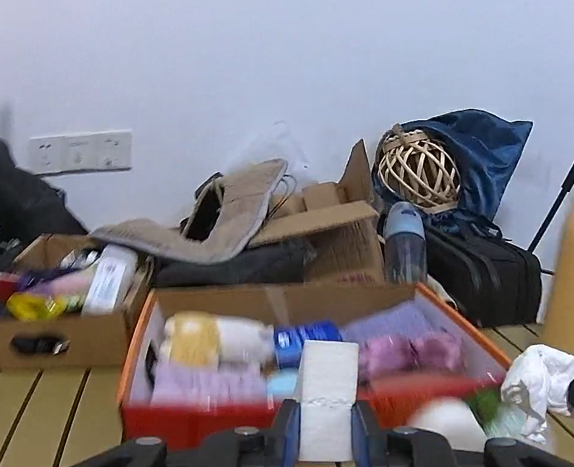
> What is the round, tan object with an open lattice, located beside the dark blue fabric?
A woven ball
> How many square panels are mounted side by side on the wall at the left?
There are three square panels on the wall.
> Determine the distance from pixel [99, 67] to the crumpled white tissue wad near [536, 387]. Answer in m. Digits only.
1.056
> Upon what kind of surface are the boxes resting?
A slatted, wood-toned surface
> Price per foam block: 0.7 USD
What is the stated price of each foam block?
The stated price of each foam block is 0.7 USD.
